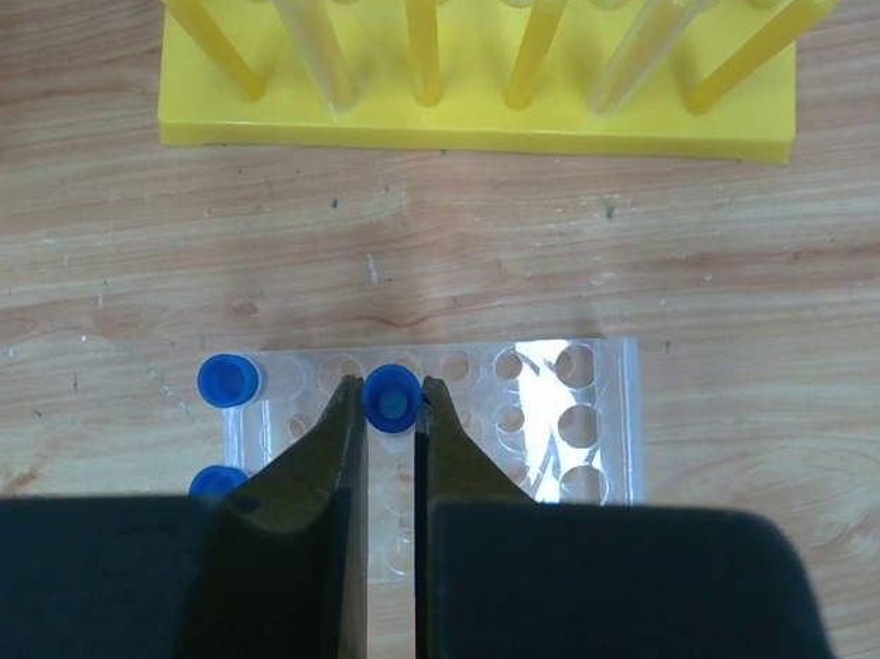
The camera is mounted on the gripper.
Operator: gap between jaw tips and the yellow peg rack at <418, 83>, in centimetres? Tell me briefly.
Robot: About 11 cm straight-line.
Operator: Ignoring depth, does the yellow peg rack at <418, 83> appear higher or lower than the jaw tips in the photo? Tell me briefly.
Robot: In the photo, the yellow peg rack at <418, 83> appears higher than the jaw tips.
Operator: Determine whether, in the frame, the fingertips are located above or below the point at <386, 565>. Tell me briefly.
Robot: The fingertips appear above the point at <386, 565> in the frame.
